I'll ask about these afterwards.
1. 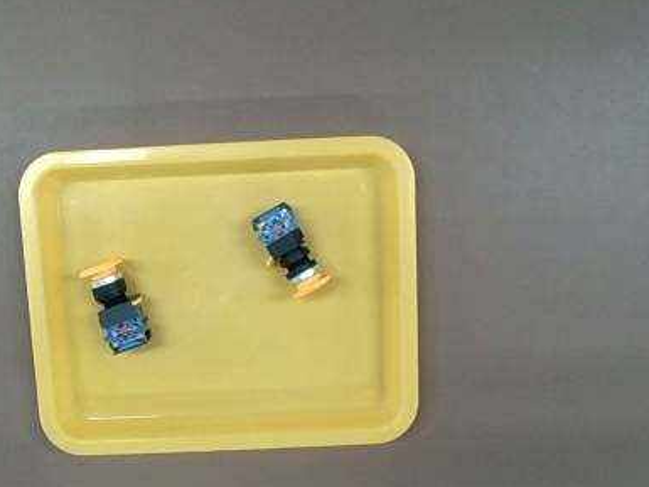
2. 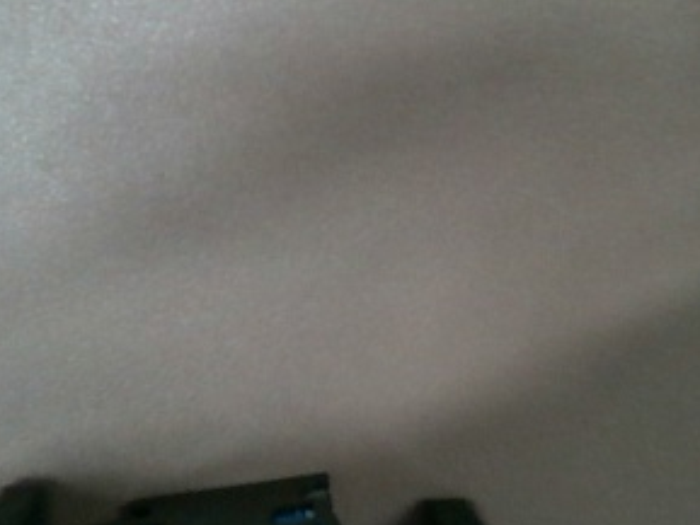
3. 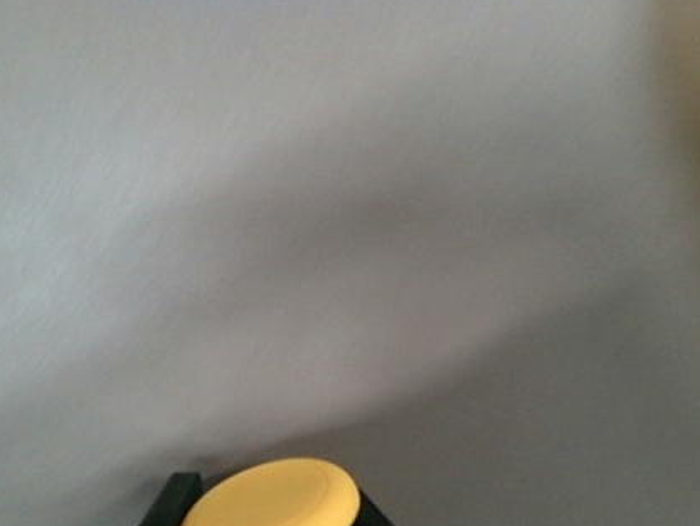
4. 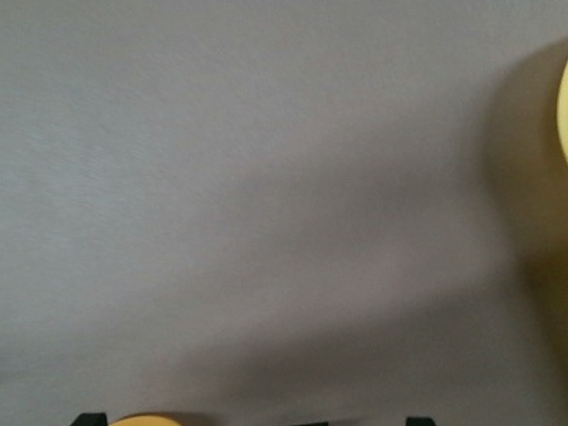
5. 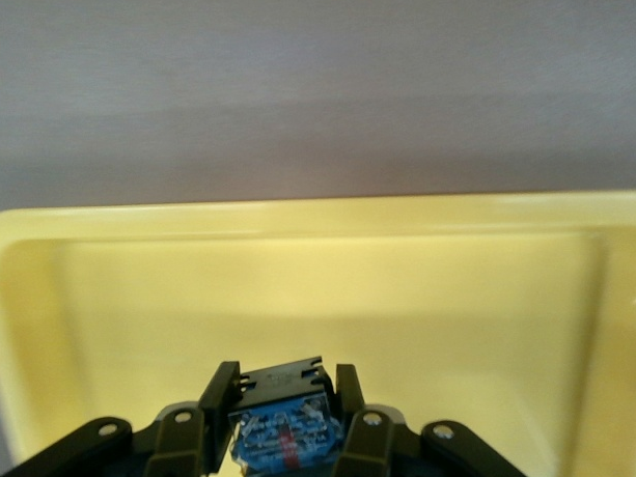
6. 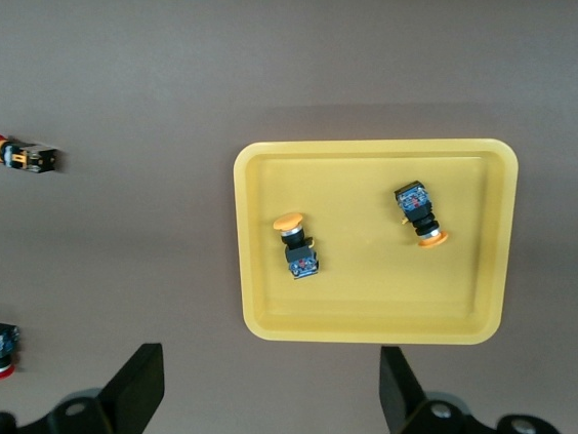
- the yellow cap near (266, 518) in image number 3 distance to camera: 0.125 meters
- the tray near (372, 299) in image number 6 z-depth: 0.540 meters
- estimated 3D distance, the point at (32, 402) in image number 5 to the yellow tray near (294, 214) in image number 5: 0.175 meters
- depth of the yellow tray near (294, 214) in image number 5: 0.174 meters
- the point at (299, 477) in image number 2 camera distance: 0.153 meters
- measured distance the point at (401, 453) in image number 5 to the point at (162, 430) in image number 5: 0.066 meters
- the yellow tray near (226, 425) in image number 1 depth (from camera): 0.574 meters
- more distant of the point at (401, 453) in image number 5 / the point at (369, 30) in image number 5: the point at (369, 30) in image number 5
